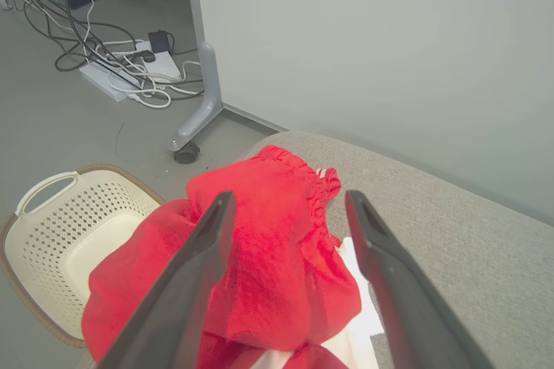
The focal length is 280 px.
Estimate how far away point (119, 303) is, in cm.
17.9
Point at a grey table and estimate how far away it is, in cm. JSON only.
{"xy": [500, 279], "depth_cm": 24.9}
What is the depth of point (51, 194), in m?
0.512
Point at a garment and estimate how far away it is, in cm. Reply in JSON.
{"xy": [275, 256], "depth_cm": 14.5}
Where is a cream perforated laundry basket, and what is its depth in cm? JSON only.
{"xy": [38, 228], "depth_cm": 49.5}
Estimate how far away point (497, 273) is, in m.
0.253
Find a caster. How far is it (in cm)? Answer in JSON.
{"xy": [187, 150], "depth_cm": 74.7}
